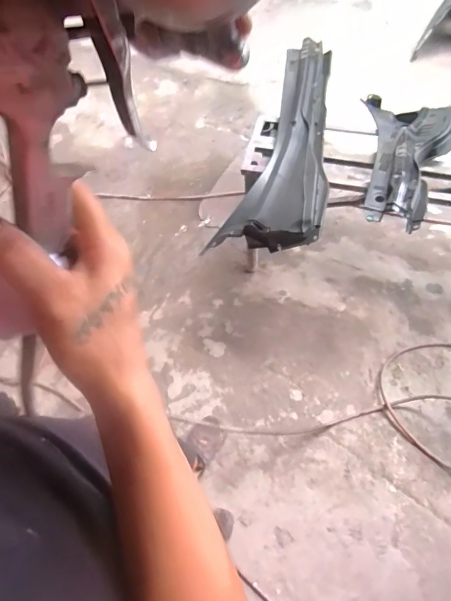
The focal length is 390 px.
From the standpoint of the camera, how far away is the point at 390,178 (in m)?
1.125

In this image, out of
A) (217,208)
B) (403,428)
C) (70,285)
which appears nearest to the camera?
(70,285)

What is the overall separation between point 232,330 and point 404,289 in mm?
705

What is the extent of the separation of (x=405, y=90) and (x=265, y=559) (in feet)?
7.015

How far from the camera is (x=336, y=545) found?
1.165 m

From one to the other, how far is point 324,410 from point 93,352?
1250mm

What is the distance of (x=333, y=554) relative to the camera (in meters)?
1.158

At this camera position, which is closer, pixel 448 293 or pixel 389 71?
pixel 448 293

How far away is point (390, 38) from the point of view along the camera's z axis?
2.010 m

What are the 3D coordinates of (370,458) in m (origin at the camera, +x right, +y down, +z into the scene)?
(0.472, 0.513, 1.265)

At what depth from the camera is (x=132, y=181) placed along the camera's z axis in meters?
1.877

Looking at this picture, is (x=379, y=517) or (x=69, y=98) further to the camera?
(x=379, y=517)

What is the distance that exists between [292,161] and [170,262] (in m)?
0.731

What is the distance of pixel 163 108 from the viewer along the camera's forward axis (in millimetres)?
2108

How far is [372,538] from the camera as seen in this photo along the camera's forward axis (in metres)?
1.158

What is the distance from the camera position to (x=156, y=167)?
1.880 meters

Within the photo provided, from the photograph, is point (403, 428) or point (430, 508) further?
point (403, 428)

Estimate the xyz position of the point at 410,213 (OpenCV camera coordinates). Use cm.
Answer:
(50.0, -23.5, 104.0)

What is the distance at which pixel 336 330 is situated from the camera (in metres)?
1.487

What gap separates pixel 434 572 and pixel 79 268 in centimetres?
135.2

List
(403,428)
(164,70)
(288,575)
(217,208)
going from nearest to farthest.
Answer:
(288,575), (403,428), (217,208), (164,70)

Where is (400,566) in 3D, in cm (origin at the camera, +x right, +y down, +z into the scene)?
(50.1, 76.2, 111.9)

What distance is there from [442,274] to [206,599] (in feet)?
5.245
